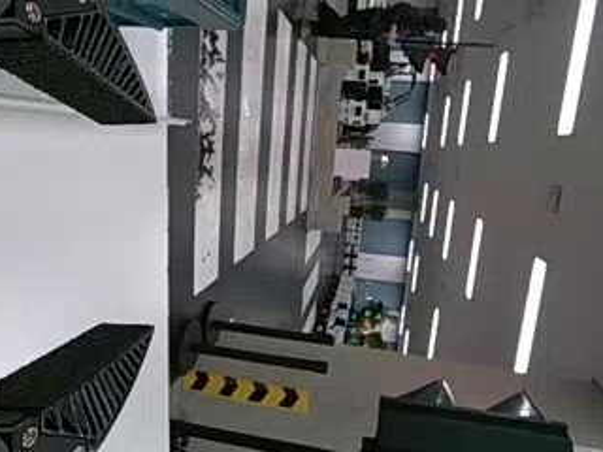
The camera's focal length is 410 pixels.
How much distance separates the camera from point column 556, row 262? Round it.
roughly 3.6 m
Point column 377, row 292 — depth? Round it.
roughly 12.6 m
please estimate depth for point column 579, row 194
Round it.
roughly 3.3 m
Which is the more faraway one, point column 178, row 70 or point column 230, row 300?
point column 230, row 300
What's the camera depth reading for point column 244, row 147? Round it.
roughly 3.2 m
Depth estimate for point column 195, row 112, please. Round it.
roughly 2.3 m
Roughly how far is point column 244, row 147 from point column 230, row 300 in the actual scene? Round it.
roughly 1.2 m
